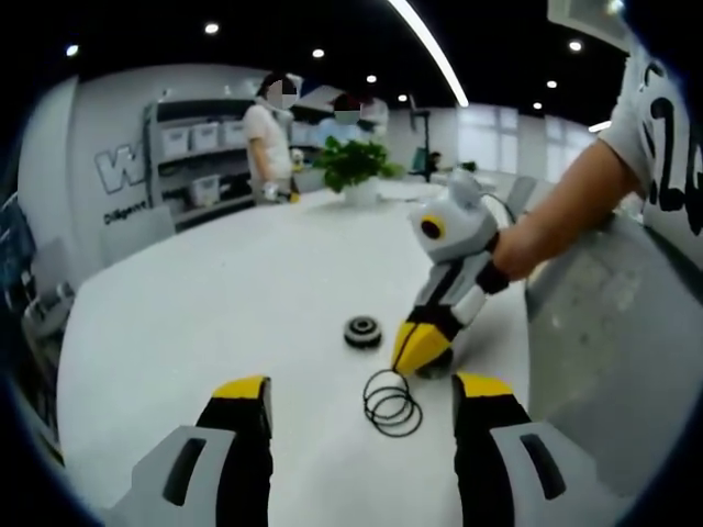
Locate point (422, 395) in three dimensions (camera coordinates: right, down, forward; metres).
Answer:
(0.059, 0.116, 0.188)

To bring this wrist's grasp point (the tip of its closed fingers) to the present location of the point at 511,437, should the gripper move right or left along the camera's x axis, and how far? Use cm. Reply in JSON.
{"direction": "right", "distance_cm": 4.6}

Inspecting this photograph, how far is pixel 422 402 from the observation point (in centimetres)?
18.2

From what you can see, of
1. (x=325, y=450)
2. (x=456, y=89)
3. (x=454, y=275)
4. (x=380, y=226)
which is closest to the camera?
(x=325, y=450)

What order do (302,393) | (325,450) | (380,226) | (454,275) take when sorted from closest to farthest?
(325,450) < (302,393) < (454,275) < (380,226)

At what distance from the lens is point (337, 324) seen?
29.0 cm

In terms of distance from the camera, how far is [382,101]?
409.8 centimetres

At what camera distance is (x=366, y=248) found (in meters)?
0.518

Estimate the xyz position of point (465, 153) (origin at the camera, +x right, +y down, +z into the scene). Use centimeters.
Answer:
(235.4, -258.1, 430.5)

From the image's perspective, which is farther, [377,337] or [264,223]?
[264,223]

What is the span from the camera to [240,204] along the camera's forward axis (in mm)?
2526

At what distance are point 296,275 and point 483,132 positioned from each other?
17.794ft

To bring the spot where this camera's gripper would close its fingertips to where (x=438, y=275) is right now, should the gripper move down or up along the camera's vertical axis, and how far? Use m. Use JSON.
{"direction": "up", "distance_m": 0.053}

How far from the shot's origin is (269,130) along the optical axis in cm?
110.9

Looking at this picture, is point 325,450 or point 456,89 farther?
point 456,89

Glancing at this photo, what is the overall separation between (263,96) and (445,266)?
149.5cm

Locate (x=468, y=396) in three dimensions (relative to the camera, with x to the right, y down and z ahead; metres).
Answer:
(0.047, 0.054, 0.081)

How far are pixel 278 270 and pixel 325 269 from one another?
0.310 feet

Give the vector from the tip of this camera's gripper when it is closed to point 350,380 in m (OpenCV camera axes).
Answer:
(-0.011, 0.049, 0.095)

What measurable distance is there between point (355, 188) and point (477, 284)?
82.8 centimetres

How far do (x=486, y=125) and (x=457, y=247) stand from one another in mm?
5484

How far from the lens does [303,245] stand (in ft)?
1.833

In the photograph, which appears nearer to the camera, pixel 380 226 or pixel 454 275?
pixel 454 275

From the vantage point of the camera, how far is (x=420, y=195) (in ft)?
3.973

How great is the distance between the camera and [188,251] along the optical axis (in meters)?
0.581

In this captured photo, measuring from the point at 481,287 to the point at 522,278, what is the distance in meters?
0.092

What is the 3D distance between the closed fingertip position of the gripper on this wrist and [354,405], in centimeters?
9.3
